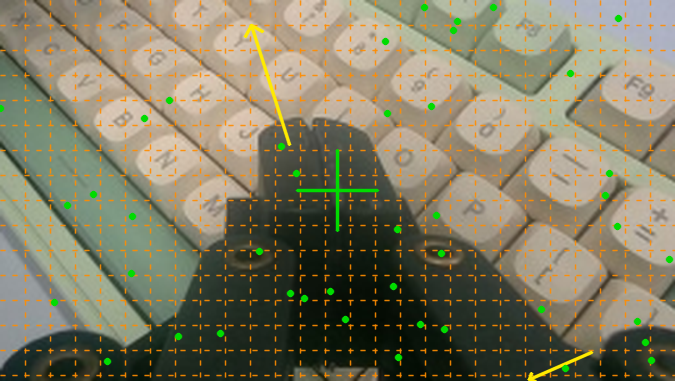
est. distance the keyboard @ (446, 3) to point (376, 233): 9.3 cm
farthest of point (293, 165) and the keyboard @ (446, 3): the keyboard @ (446, 3)
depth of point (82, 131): 14.7 cm
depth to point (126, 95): 14.8 cm
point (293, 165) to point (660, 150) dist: 9.1 cm
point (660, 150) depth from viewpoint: 13.3 cm
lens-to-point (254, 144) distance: 13.7 cm
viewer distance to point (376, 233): 7.8 cm
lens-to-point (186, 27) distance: 15.7 cm
